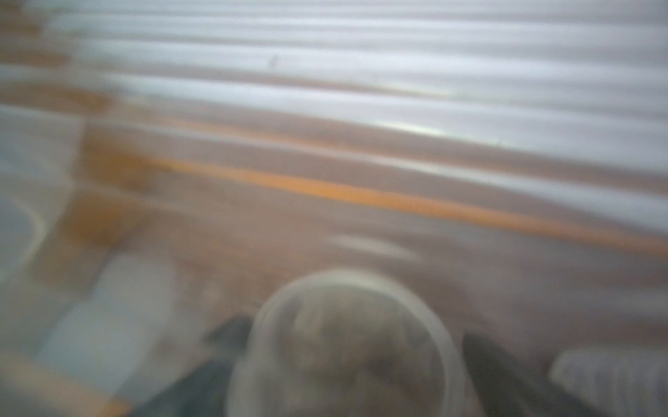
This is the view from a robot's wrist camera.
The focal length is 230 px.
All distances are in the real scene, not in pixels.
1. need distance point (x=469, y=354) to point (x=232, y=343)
Measured in 3D, the distance from point (x=469, y=354) to point (x=232, y=343) is 0.093 m.
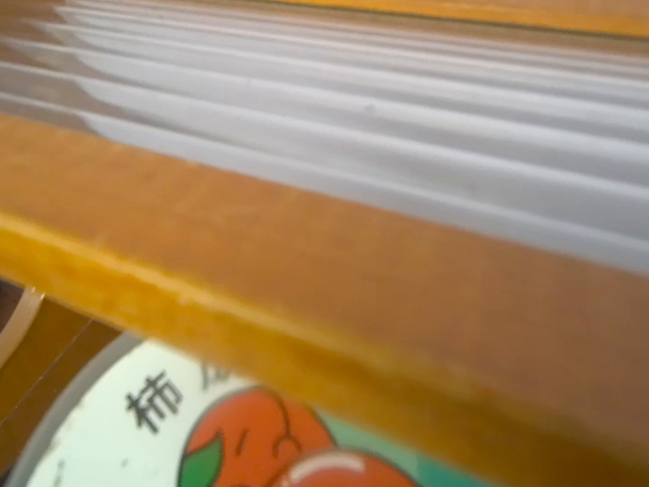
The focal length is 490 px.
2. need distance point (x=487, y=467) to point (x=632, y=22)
Measured in 3D, the distance from point (x=487, y=467) to point (x=632, y=22) is 0.108 m.
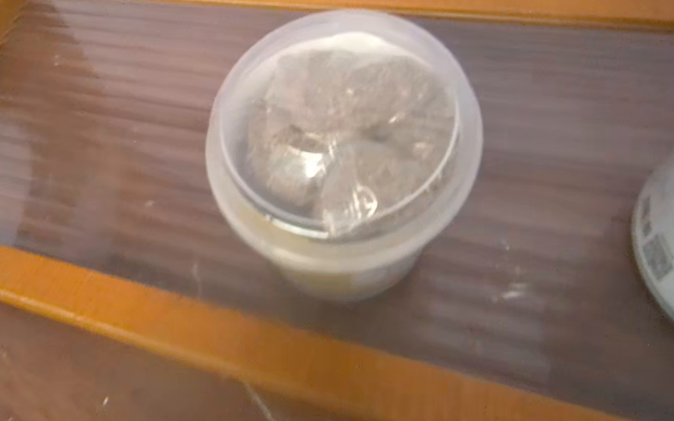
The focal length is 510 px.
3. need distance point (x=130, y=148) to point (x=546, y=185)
Measured in 3D, the distance from point (x=130, y=148) to point (x=546, y=185) is 0.186 m.
